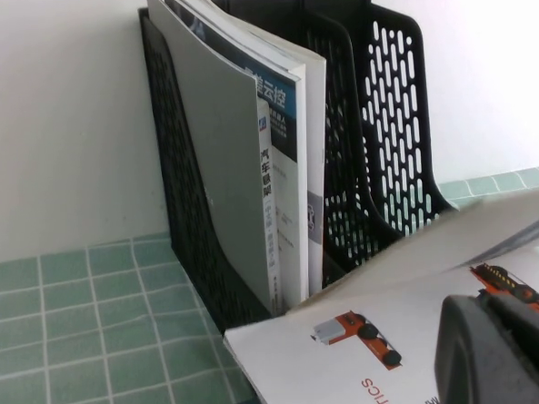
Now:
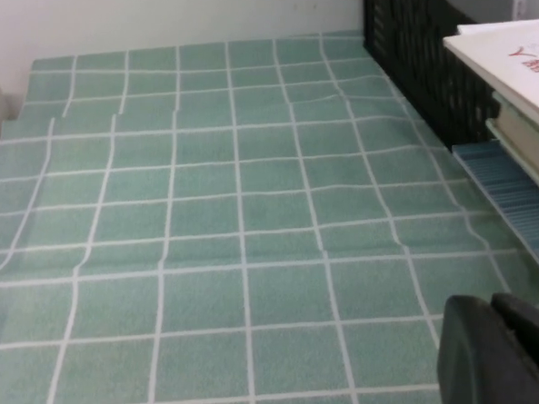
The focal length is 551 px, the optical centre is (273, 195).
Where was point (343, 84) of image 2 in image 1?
[152, 298]
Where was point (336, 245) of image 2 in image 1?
out of view
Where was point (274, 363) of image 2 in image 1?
out of view
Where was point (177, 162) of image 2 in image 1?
out of view
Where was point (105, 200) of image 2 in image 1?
out of view
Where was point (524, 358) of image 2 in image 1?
on the gripper
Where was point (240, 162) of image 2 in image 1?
out of view
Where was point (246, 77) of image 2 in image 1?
[59, 296]
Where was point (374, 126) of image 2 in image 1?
[178, 349]
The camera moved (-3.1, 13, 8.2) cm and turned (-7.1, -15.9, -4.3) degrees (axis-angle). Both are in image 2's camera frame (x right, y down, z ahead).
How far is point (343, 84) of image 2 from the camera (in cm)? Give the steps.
In image 1: (152, 298)
Lens distortion: small
Corrected for the turn = (152, 298) rotated by (7.1, 15.9, 4.3) degrees = (303, 223)
Parallax in y = 223 - 84 = 139 px
Pixels from centre = 223 - 195 = 28 px
Depth = (focal length · move down - pixels from centre · move ahead) / parallax = (551 · 13 - 28 · 8.2) / 139 = (7163 - 229.6) / 139 = 6933.4 / 139 = 49.9 cm
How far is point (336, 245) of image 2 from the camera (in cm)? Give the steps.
In image 1: out of view, so can't triangulate
Depth ≈ 34.2 cm
